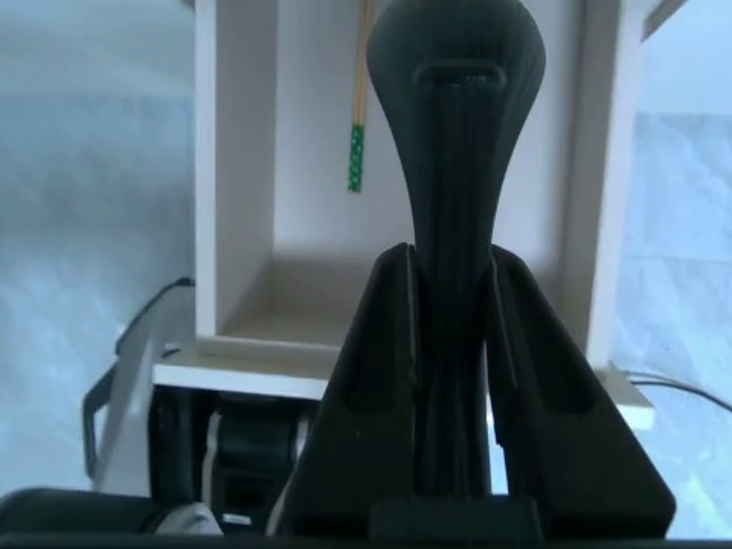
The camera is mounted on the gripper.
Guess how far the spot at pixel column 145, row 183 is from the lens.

I'd say 98.9 cm.

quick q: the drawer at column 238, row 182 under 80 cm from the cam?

yes

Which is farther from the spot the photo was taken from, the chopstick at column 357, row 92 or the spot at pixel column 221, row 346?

It would be the chopstick at column 357, row 92.

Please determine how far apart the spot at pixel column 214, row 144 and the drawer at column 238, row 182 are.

approx 5.0 cm

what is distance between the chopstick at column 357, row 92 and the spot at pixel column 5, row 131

About 85.0 cm.

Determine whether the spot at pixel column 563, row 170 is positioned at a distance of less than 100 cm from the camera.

yes

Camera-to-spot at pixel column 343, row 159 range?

55.6 cm.

